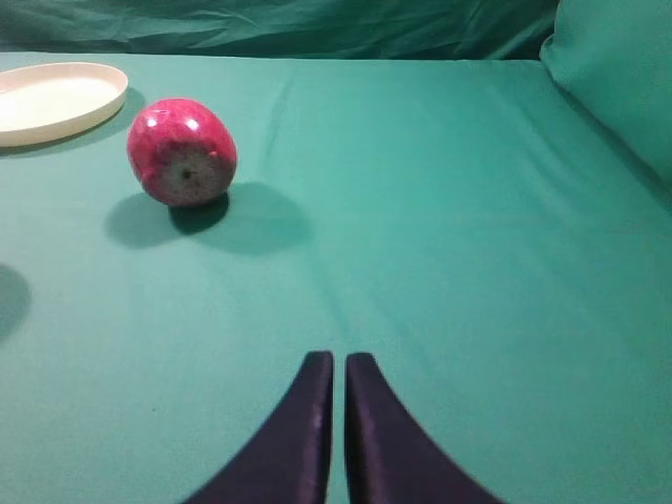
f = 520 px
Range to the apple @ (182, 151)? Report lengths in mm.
Maybe 363 mm.
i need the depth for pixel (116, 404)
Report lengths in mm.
Around 273 mm.
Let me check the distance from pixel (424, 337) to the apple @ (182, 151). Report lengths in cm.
I get 20.7 cm.
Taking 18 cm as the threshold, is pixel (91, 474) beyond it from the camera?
Yep.
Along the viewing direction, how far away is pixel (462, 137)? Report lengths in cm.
Its depth is about 49.8 cm.
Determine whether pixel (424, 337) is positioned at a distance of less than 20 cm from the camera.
Nope.
